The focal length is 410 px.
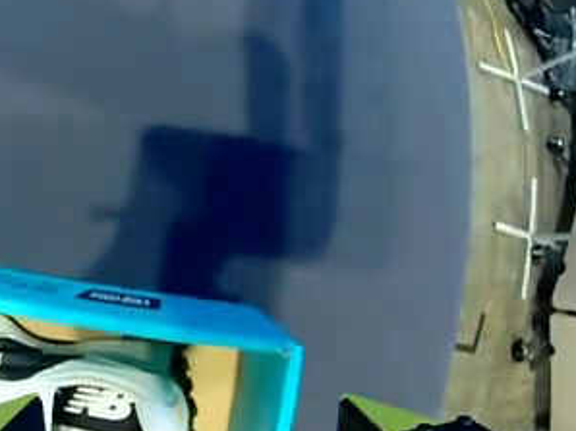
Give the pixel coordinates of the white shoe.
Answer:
(45, 395)

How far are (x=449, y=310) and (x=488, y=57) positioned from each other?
147.1cm

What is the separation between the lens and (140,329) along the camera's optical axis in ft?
0.653

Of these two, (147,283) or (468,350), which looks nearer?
(147,283)

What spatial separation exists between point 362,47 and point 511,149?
52.27 inches

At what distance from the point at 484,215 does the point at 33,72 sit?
56.43 inches

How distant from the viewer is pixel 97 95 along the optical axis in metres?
0.334

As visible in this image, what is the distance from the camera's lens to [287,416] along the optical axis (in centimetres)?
21.4

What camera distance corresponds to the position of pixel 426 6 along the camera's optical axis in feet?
1.468

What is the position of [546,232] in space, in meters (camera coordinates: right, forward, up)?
(1.103, 1.476, -0.047)

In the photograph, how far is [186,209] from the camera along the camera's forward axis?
0.347 meters

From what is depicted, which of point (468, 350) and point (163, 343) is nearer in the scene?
point (163, 343)

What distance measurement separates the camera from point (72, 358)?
10.03 inches

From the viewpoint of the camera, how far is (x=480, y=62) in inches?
56.86

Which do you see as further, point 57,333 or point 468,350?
point 468,350

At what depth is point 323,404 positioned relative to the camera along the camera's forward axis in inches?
14.48

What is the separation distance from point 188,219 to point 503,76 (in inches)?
63.75

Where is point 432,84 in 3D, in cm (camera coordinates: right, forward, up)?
(17.0, 43.3, 14.9)
